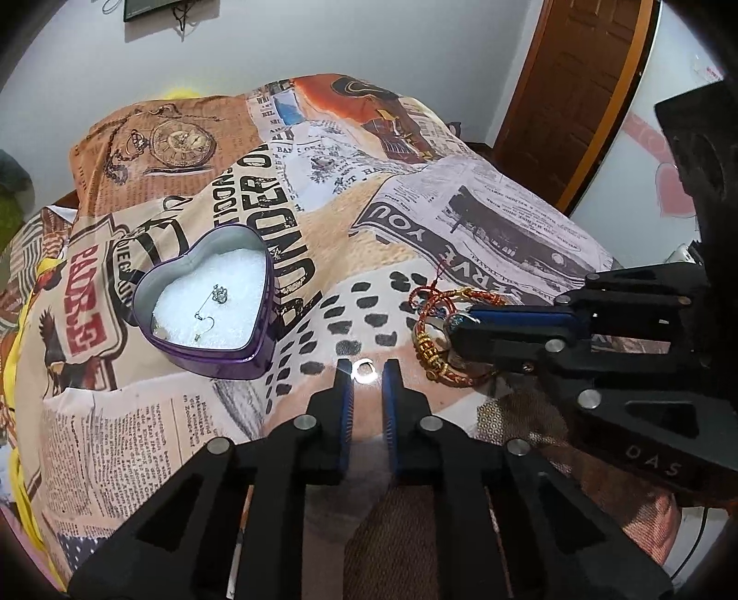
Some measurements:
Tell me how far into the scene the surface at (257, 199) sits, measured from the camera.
Seen from the camera, the surface at (257, 199) lies at a depth of 24.2 cm.

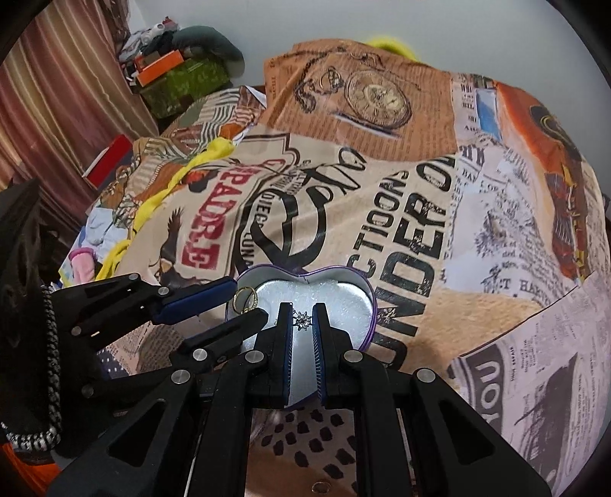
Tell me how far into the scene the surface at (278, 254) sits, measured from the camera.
Seen from the camera, the surface at (278, 254) lies at a depth of 20.5 cm.

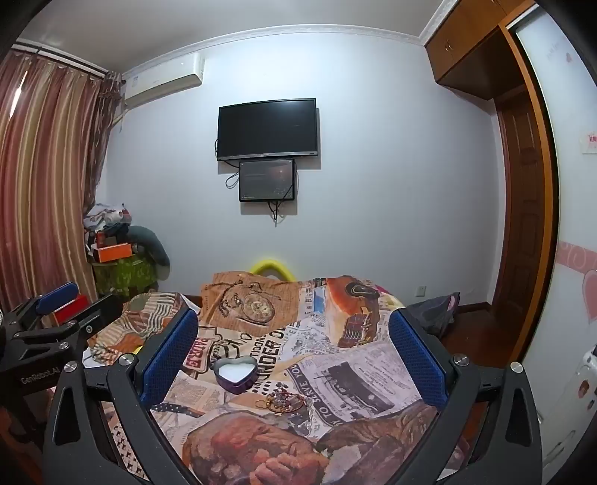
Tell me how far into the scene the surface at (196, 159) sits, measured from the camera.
Seen from the camera, the surface at (196, 159) lies at a depth of 163.4 cm.

